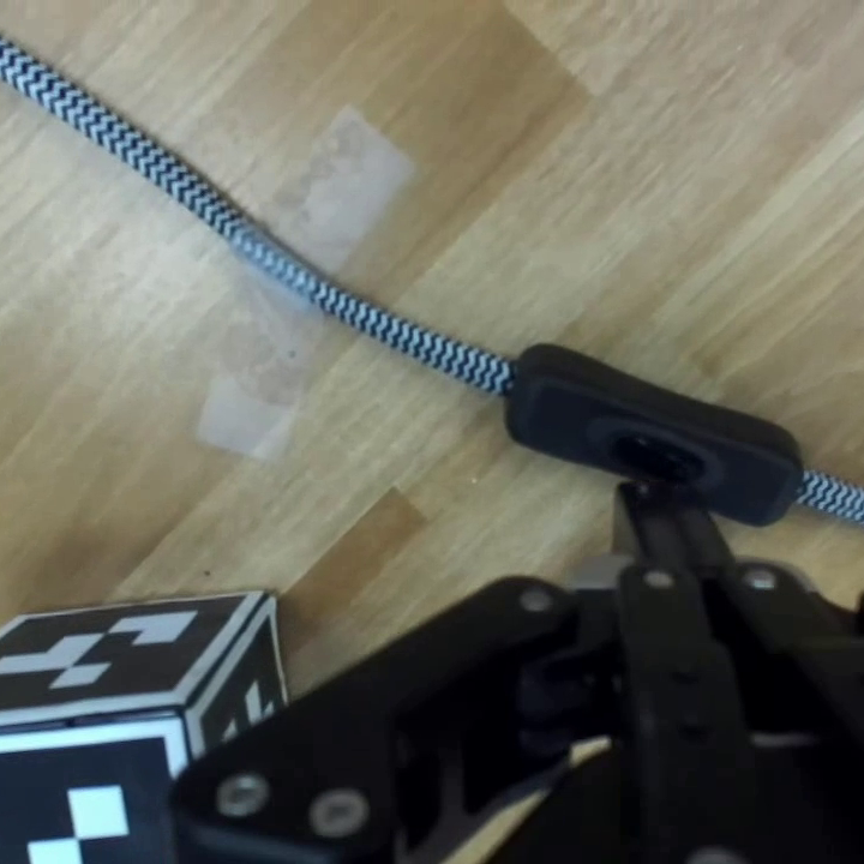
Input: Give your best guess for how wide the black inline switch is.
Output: About 18 millimetres.
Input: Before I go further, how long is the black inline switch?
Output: About 57 millimetres.
